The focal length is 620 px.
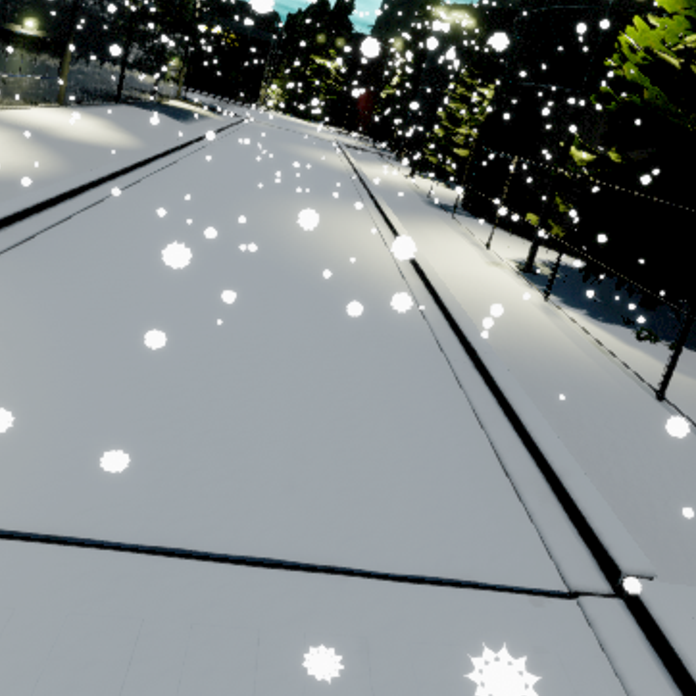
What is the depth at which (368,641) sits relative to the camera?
4373 mm

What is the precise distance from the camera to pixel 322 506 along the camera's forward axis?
18.2 ft

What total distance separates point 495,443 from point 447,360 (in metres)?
2.44

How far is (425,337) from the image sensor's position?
1026 centimetres

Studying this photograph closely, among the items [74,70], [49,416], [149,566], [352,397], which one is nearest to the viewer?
[149,566]

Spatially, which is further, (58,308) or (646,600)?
(58,308)

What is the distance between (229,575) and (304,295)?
6.62 meters

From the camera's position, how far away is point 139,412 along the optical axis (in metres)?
6.26

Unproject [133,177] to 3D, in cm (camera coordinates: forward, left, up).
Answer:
(1598, 539, 444)

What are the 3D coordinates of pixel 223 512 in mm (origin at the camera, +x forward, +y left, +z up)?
(5229, 931, -1241)

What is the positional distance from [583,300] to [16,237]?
1262cm

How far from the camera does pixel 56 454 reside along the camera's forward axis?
17.8 ft

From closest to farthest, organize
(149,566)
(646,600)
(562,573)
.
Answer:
(149,566) → (646,600) → (562,573)

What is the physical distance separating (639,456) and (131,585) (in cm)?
615

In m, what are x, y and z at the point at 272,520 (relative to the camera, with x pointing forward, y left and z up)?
(5.26, 0.56, -1.32)

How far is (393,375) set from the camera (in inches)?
334

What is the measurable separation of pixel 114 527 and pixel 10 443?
1312 millimetres

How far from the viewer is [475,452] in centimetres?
703

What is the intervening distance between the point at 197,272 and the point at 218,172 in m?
11.4

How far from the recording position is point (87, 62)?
27.2 meters

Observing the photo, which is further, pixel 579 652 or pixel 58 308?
pixel 58 308

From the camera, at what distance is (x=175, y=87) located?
4618 cm

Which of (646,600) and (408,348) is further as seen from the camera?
(408,348)
